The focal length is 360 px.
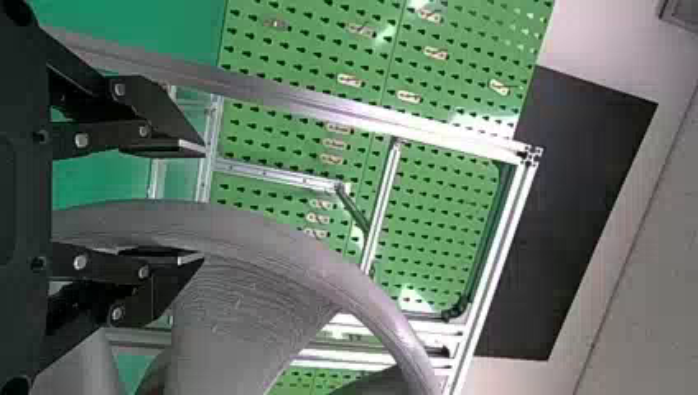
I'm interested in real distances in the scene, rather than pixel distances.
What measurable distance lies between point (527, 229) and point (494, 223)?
1.257m

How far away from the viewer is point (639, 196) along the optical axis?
1.572 metres

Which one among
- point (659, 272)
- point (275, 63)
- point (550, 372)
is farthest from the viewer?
point (550, 372)

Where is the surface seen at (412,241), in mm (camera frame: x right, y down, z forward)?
(229, 146, 1265)

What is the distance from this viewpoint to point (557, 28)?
4.313 ft

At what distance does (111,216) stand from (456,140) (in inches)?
10.74

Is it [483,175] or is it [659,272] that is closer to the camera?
[483,175]

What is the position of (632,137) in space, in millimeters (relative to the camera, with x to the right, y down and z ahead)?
(1166, -257, 1440)

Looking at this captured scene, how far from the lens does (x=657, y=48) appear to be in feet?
4.653

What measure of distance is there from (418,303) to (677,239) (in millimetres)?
1179

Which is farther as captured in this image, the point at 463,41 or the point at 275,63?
the point at 463,41

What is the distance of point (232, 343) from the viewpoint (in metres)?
0.188

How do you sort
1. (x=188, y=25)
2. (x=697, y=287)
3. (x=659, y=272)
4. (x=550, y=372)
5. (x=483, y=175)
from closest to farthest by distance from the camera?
(x=188, y=25) → (x=483, y=175) → (x=697, y=287) → (x=659, y=272) → (x=550, y=372)

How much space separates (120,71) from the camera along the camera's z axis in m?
0.256

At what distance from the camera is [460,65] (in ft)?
3.774

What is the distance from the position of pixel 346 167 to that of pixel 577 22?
41.24 inches

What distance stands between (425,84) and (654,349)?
1550mm

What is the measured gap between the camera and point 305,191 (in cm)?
115.0

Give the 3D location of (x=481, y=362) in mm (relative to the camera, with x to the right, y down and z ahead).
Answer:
(614, 750, 1625)

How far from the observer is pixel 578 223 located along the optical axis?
4.919ft

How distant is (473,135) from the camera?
0.321m

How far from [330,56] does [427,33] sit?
31.7cm
